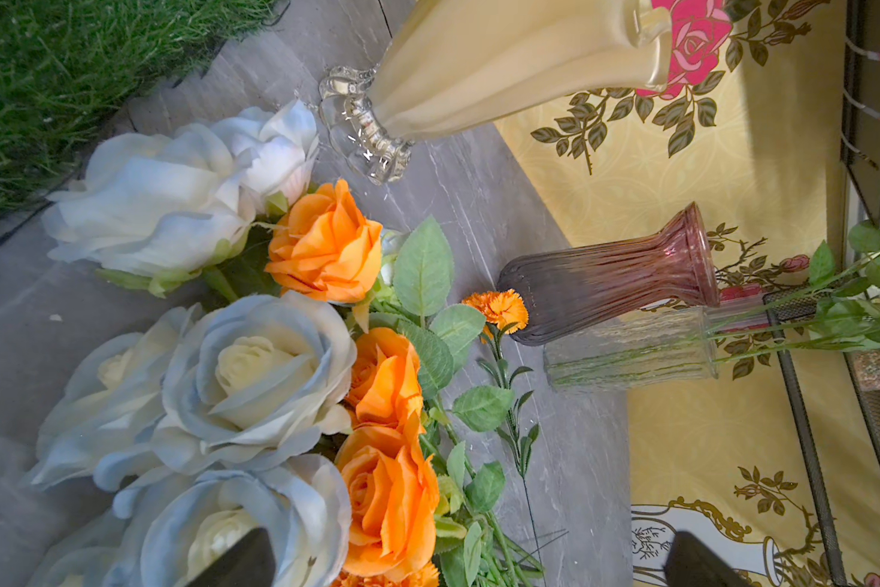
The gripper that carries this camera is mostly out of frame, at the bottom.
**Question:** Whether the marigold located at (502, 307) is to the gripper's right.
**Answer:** yes

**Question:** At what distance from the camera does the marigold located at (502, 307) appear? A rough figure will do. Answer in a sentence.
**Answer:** I'd estimate 41 cm.

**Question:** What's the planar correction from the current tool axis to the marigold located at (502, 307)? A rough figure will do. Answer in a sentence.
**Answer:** Go 4 cm to the right and 8 cm down.

